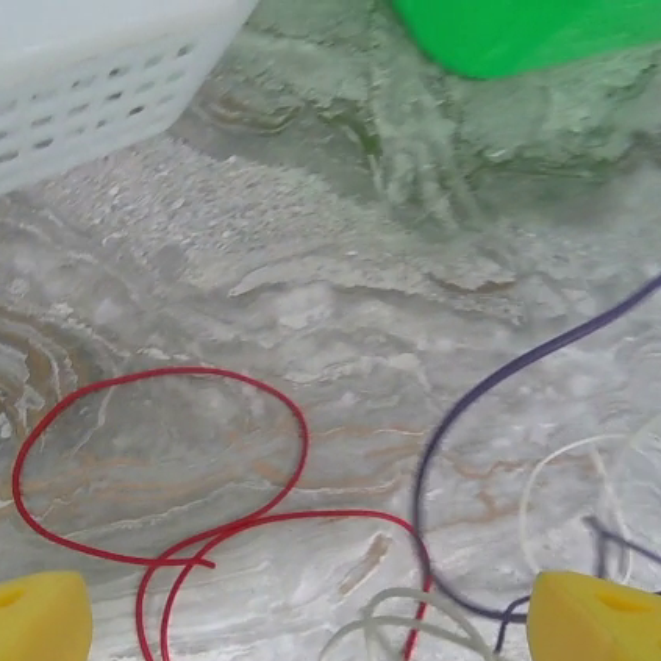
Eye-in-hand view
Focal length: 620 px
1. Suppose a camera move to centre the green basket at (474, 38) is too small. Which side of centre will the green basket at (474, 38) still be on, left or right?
right
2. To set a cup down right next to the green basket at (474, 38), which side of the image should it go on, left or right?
right
